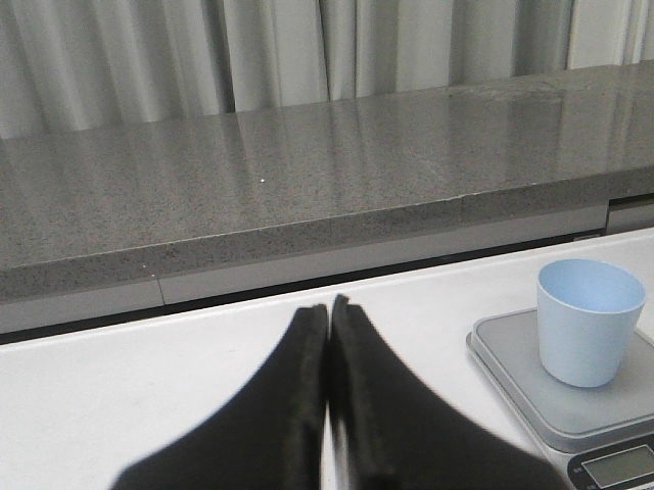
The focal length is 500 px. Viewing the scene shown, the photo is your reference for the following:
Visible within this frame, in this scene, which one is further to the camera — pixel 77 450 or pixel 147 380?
pixel 147 380

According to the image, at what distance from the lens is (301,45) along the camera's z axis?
3.630 ft

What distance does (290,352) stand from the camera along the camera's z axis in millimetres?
92

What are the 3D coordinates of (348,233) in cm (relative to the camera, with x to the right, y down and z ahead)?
(2.5, 1.3, 60.5)

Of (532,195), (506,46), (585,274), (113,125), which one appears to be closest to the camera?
(585,274)

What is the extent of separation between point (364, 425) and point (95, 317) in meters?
0.604

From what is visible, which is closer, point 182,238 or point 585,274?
point 585,274

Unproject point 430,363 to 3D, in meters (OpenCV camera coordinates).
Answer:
(0.101, 0.139, 0.495)

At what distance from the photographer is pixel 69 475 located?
414mm

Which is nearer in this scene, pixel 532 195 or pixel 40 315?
pixel 40 315

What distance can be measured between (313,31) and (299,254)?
66.5 cm

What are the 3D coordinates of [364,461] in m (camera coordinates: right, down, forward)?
(0.004, 0.030, 0.062)

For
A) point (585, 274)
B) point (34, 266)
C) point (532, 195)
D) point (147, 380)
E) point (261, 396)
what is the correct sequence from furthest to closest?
1. point (532, 195)
2. point (34, 266)
3. point (147, 380)
4. point (585, 274)
5. point (261, 396)

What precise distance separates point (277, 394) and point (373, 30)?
1.156 metres

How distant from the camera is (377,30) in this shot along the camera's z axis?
114.2 cm

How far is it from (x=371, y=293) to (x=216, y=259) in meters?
0.190

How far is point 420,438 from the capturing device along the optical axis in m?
0.064

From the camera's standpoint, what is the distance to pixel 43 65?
3.340ft

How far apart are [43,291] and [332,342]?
559 millimetres

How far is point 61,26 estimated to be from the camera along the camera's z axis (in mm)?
971

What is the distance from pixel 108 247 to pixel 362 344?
21.21 inches

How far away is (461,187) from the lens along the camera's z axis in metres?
0.637

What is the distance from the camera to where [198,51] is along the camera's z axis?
1065mm
